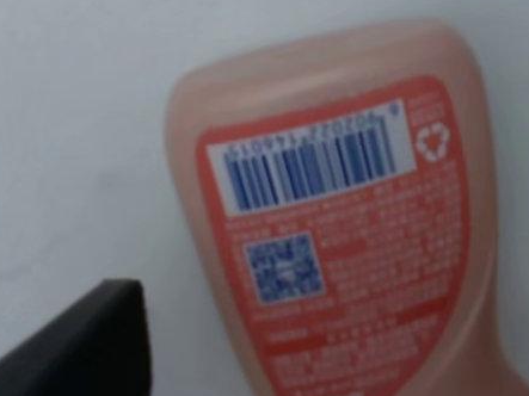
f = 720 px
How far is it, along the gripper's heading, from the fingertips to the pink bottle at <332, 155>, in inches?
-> 0.4 inches
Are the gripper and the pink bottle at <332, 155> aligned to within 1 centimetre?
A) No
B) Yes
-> A
